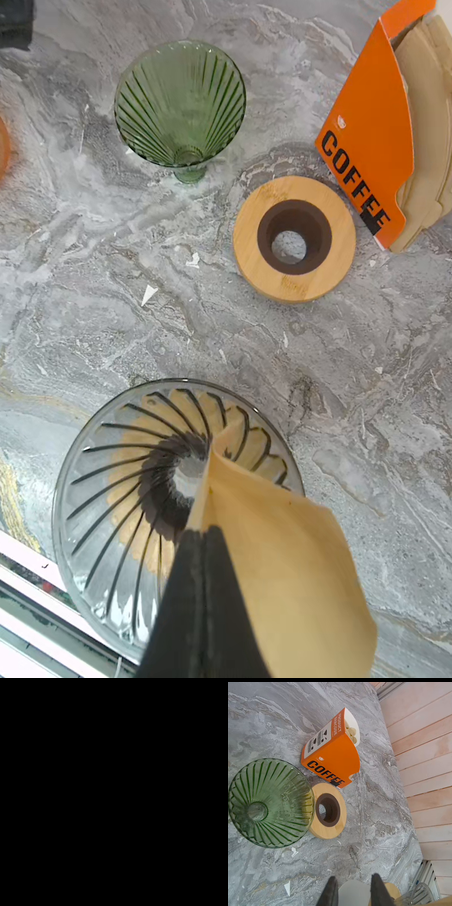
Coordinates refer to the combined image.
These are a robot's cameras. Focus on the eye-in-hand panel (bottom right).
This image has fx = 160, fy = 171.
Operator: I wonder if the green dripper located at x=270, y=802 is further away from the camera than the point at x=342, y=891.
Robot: No
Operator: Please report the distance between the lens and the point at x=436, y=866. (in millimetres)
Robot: 683 mm
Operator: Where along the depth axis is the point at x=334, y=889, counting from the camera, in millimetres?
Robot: 82 mm
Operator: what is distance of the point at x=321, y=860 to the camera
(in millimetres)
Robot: 309 mm
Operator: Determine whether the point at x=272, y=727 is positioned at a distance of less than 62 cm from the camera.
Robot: Yes
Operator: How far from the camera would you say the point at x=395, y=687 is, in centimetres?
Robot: 65 cm
